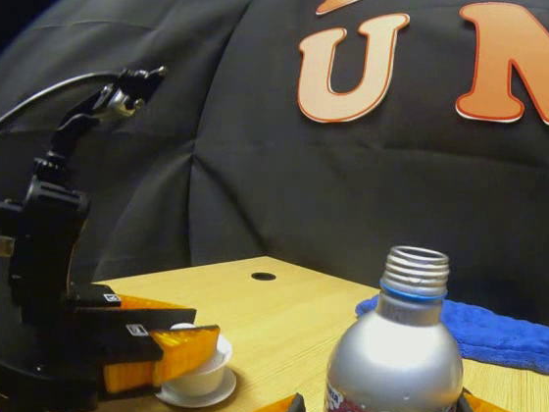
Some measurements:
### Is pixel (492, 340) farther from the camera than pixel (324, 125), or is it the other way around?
pixel (324, 125)

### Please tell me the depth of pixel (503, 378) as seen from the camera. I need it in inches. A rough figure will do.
10 in

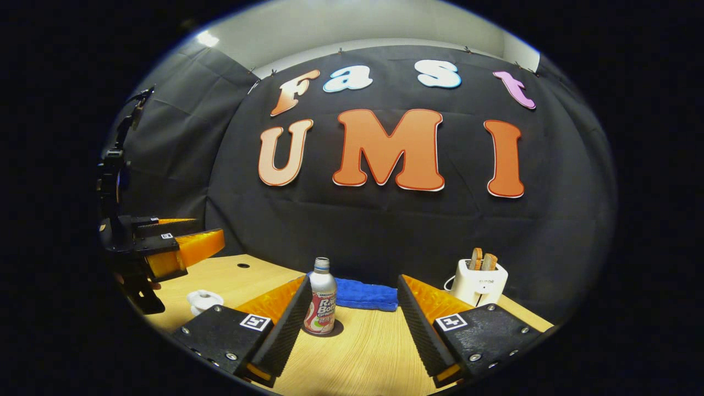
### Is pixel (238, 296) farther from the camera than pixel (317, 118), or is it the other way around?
pixel (317, 118)

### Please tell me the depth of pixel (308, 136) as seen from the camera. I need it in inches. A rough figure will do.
27 in

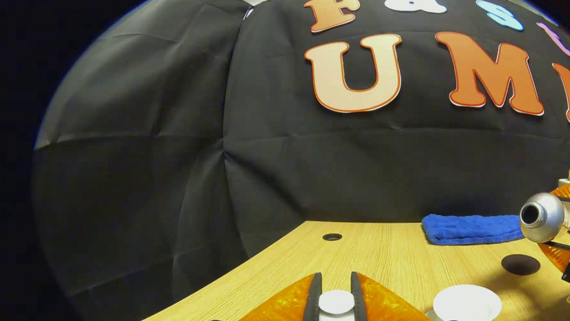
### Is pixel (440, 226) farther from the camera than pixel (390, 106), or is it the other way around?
pixel (390, 106)

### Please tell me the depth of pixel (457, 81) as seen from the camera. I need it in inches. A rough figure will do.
15 in

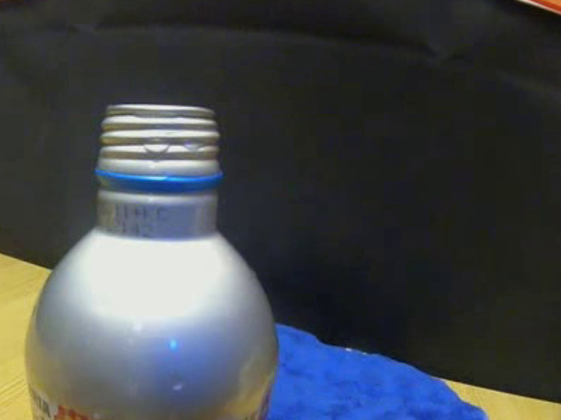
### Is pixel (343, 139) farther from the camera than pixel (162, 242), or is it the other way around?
pixel (343, 139)

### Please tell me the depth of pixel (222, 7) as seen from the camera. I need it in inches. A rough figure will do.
16 in

